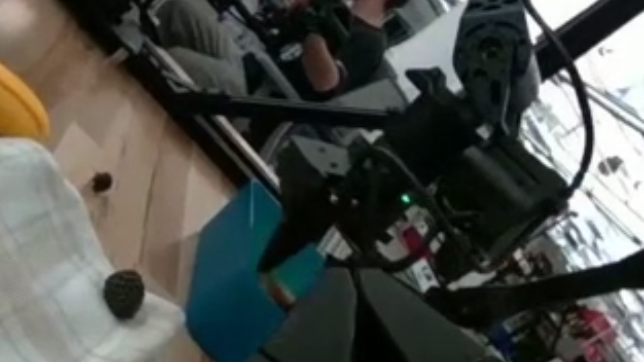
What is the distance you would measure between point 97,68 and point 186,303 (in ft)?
0.937

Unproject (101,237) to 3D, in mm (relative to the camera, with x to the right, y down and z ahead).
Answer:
(-156, 40, 466)

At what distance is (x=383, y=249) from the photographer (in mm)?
498

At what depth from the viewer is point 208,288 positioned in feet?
1.634

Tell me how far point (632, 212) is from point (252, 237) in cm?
428.1

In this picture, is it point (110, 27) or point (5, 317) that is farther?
point (110, 27)

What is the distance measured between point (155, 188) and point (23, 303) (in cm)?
29.6

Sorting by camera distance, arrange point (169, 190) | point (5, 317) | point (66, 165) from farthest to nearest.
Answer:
1. point (169, 190)
2. point (66, 165)
3. point (5, 317)

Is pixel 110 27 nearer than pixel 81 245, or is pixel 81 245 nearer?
pixel 81 245

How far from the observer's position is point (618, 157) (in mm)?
4385

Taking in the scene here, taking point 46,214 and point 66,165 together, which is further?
point 66,165

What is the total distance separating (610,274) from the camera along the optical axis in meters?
0.500

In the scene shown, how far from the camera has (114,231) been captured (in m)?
0.486

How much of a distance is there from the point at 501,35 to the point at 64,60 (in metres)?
0.387

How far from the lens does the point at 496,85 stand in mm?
532

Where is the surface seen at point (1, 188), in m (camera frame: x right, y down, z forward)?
(-0.161, 0.004, 0.329)

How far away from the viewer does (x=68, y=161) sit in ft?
1.622

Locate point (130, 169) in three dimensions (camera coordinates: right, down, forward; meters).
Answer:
(-0.169, -0.010, 0.583)

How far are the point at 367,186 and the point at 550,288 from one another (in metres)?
0.153

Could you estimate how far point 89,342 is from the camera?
33.5 centimetres

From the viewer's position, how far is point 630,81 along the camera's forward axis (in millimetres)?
4361

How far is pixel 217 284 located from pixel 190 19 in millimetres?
400

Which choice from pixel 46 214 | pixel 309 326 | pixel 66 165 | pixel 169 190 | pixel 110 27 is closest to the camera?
pixel 309 326
